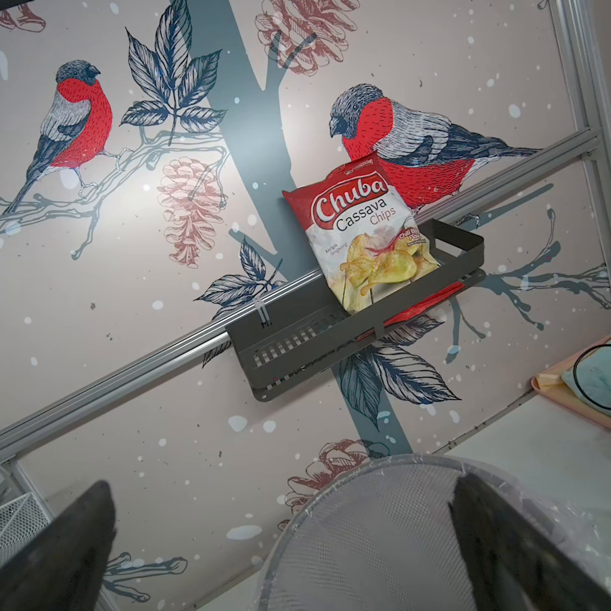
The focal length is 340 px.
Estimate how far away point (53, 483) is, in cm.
57.5
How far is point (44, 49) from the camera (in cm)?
50.8
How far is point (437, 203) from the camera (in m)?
0.63
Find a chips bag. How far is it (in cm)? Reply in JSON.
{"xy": [363, 233], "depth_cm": 53.9}
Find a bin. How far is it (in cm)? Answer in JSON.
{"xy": [373, 530], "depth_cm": 36.4}
